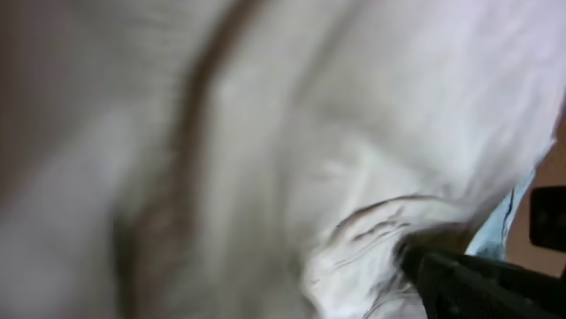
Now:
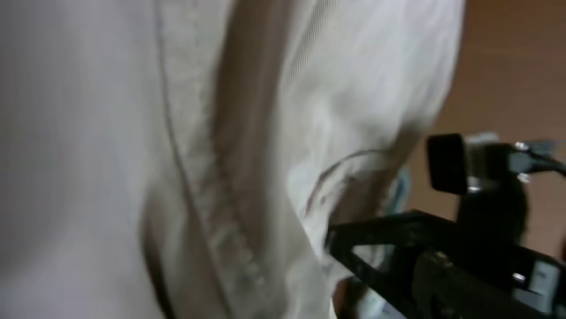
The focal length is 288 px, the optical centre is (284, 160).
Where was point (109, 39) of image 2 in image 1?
[268, 42]
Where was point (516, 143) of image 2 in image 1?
out of view
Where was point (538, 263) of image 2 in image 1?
out of view
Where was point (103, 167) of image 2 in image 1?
[242, 122]
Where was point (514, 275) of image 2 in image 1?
out of view
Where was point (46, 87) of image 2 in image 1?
[231, 62]
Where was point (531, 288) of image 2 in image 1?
out of view
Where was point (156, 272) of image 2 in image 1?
moved
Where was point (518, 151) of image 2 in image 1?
out of view
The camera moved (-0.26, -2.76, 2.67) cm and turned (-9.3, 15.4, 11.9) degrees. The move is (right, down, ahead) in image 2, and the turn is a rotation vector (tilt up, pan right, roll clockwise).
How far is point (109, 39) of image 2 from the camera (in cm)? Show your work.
In image 1: (268, 42)
Lens distortion: small
Without the rotation = (268, 42) rotated by (9.3, -15.4, -11.9) degrees = (148, -12)
Parallax in y = -12 - 39 = -51 px
Pixels from centre = -12 - 160 = -172 px
Depth = (focal length * move down - pixels from centre * move ahead) / parallax = (288 * (-2.76) - (-172) * 2.67) / (-51) = (-794.88 - (-459.24)) / (-51) = -335.64 / (-51) = 6.6 cm
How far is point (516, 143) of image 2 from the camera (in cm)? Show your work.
In image 1: out of view, so can't triangulate
Estimated depth ≈ 17.2 cm
